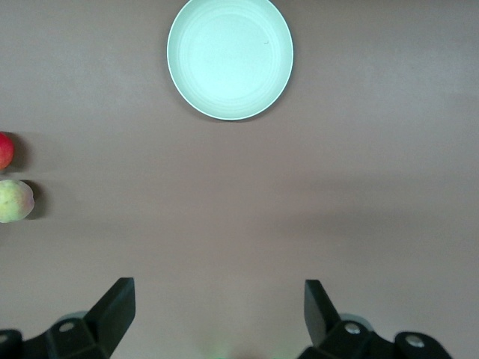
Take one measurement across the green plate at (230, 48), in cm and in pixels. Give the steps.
Actual size ≈ 22.6 cm
Edges: (168, 60), (292, 60)
Size in the image = 292 − 168 = 124 px
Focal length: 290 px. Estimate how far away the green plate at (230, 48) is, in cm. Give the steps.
Depth = focal length × actual size / size in the image = 290 × 22.6 / 124 = 52.9 cm
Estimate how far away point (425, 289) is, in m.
0.658
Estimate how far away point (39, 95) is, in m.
0.545
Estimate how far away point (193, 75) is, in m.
0.541
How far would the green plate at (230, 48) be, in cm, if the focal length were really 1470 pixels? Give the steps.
Depth = focal length × actual size / size in the image = 1470 × 22.6 / 124 = 267.9 cm
